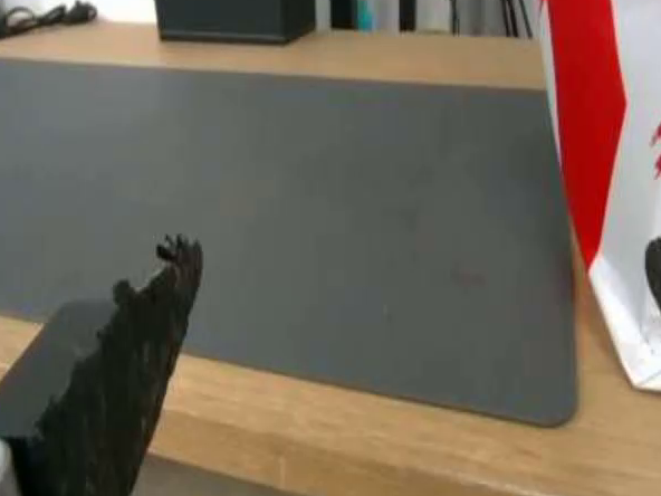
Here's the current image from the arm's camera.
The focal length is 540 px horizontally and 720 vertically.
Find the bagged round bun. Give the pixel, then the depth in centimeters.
This photo doesn't show any bagged round bun.

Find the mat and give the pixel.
[213, 181]

